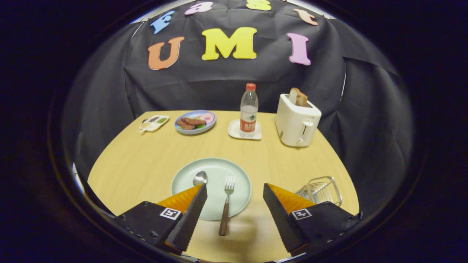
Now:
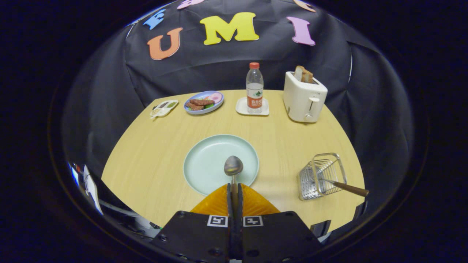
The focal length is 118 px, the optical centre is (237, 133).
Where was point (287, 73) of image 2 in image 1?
[281, 95]
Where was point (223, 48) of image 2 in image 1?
[220, 65]
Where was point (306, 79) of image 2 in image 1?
[300, 102]
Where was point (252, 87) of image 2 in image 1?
[247, 110]
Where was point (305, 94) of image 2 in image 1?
[299, 118]
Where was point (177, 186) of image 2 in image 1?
hidden
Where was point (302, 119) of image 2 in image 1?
[294, 144]
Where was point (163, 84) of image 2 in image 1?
[156, 97]
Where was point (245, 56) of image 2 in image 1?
[240, 75]
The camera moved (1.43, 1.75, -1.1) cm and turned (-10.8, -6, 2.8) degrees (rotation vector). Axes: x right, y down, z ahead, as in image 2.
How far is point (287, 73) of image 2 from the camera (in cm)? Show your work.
In image 1: (281, 95)
Lens distortion: too large to triangulate
Depth ~ 41.8 cm
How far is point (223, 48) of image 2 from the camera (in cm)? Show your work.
In image 1: (220, 65)
Lens distortion: too large to triangulate
Depth ~ 55.2 cm
